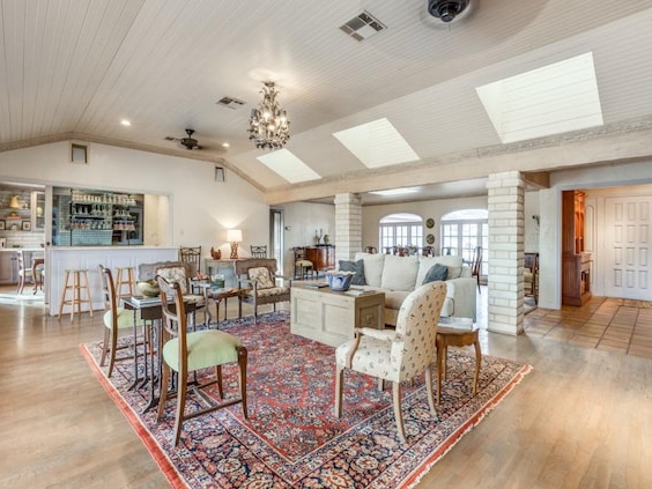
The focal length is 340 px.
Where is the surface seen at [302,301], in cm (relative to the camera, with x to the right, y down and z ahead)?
(-30, 75, 450)

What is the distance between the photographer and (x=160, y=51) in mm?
3566

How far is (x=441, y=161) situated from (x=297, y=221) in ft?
22.5

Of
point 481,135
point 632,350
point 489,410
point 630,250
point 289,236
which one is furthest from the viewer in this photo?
point 289,236

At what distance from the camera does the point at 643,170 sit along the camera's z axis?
5.06 metres

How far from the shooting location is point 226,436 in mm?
2275

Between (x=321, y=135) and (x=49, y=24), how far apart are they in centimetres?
397

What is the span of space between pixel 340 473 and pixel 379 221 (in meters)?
11.4

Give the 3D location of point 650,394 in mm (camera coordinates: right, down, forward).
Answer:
(2761, 1279, 2763)

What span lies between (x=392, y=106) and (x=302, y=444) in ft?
14.1

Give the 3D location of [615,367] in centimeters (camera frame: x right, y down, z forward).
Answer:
(299, 126, 337)

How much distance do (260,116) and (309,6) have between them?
1.40m

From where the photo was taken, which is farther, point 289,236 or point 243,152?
point 289,236

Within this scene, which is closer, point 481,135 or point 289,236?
point 481,135

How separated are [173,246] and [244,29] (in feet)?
17.9

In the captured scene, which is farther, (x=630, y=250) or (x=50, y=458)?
(x=630, y=250)

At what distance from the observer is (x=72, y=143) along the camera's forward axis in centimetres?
653

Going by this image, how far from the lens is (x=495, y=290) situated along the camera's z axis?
4.75 metres

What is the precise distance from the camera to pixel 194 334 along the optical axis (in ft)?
8.36

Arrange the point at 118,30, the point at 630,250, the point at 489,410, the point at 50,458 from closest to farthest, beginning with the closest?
the point at 50,458 < the point at 489,410 < the point at 118,30 < the point at 630,250

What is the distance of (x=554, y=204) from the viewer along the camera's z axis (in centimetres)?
622

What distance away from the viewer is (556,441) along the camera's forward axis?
2.15 m

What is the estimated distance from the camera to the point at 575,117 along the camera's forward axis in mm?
4000
